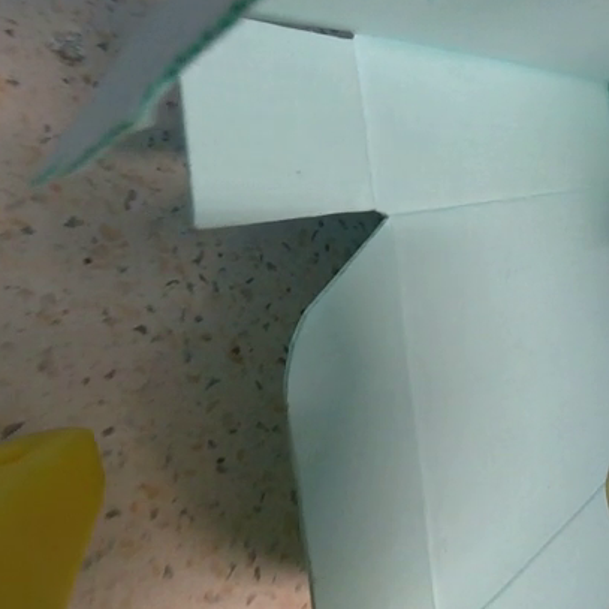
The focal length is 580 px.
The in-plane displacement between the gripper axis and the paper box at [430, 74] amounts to 18 mm right and 45 mm up.
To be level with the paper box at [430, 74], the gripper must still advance 83 mm.
